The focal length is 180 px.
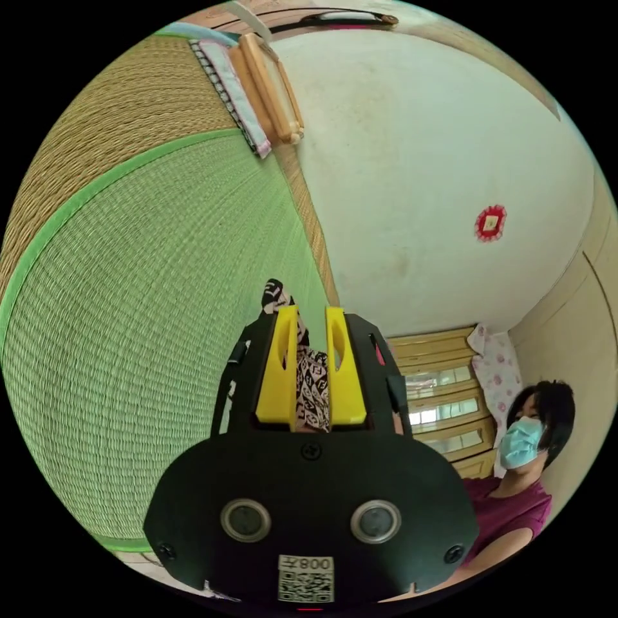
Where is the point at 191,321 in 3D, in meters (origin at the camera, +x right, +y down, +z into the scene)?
(-0.139, 0.010, 0.181)

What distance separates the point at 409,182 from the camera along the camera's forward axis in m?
0.71

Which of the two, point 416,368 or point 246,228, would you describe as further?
point 416,368

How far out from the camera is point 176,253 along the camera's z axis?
0.16 metres

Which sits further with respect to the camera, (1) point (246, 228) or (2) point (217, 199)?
(1) point (246, 228)

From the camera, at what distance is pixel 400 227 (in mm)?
956

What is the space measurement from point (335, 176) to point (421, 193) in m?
0.48

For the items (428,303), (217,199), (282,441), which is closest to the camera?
(282,441)

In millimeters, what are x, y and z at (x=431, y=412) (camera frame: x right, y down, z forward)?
(1407, 1168, 1645)

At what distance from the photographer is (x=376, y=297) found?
62.31 inches

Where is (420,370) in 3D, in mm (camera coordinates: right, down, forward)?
(1314, 693, 1894)

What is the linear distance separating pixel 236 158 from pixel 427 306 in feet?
6.36

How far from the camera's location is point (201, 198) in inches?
7.63

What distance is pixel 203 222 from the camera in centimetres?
20.1

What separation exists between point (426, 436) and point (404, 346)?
114.4 centimetres

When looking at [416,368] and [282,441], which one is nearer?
[282,441]

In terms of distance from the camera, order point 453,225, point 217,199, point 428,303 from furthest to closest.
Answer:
1. point 428,303
2. point 453,225
3. point 217,199

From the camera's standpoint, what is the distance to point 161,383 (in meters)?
0.13

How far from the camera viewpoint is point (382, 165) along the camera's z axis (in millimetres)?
660

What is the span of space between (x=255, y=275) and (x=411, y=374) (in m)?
2.21

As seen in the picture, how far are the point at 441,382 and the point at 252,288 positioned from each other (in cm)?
240.0

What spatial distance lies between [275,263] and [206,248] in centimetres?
22.4

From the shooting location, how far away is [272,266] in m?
0.41
